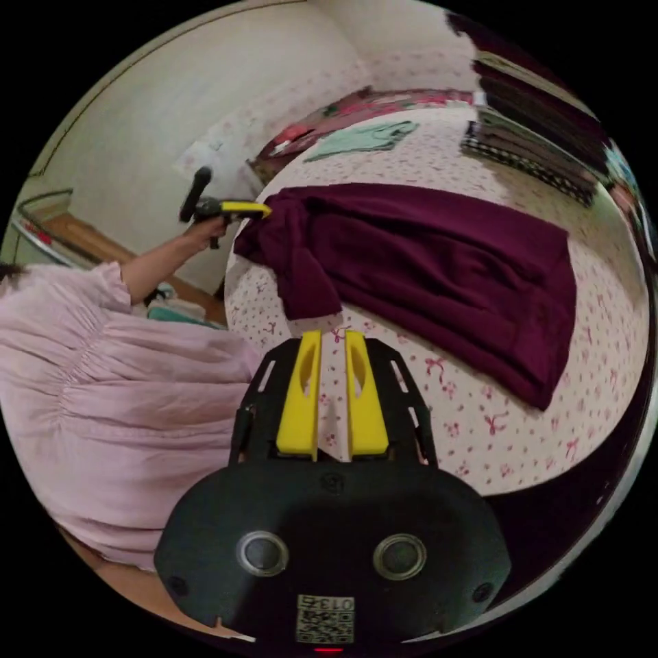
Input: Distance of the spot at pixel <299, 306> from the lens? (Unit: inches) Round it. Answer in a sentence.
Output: It's roughly 11 in from the lens.
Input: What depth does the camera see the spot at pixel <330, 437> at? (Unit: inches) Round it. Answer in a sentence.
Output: The depth is 9 in.
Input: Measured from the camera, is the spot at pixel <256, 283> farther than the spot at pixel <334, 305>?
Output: Yes.
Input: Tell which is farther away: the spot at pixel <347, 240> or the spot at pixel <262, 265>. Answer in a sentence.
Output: That would be the spot at pixel <262, 265>.
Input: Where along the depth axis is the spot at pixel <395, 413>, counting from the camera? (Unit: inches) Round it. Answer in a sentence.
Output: It's roughly 3 in from the lens.
